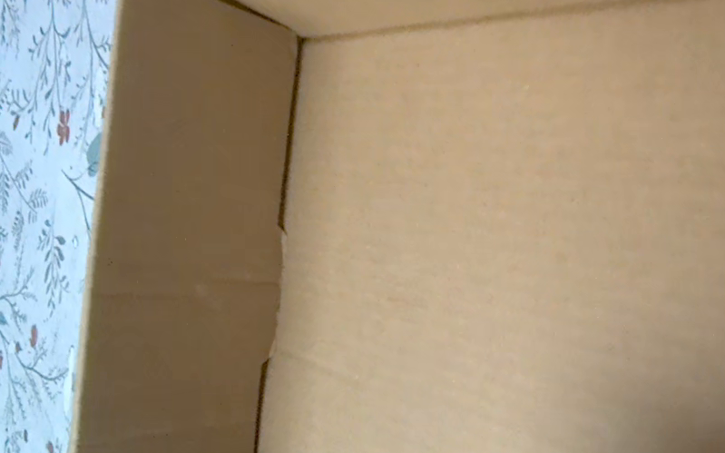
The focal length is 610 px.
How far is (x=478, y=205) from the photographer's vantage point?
13.9 cm

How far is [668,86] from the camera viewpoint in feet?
0.342

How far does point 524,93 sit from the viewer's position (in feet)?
0.427

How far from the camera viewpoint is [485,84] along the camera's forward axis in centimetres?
13.9

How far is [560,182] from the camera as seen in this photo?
121 mm

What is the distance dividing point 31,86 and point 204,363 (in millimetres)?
281

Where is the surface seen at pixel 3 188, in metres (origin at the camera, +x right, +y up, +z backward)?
(-0.213, 0.019, -0.430)

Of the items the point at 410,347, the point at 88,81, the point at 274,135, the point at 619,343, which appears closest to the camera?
the point at 619,343

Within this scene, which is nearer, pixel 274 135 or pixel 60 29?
pixel 274 135

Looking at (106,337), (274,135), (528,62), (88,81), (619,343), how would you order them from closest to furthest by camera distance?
(619,343)
(528,62)
(106,337)
(274,135)
(88,81)

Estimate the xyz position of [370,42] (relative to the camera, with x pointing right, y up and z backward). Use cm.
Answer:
(0.4, 4.6, -17.3)

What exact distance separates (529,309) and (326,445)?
79 millimetres

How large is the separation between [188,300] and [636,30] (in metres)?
0.137

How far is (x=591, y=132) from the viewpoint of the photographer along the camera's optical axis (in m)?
0.117

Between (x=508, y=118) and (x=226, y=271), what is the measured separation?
0.099 metres

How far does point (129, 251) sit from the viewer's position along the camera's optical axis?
0.178 meters

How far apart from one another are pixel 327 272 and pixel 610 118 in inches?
3.74

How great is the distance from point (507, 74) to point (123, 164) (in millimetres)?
103

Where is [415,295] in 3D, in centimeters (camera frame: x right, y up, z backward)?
(1.4, -1.6, -15.3)

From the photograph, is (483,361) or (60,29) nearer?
(483,361)

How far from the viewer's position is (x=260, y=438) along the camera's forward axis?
199 mm

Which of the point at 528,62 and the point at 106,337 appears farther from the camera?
the point at 106,337

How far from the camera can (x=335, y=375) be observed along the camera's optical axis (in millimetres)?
175
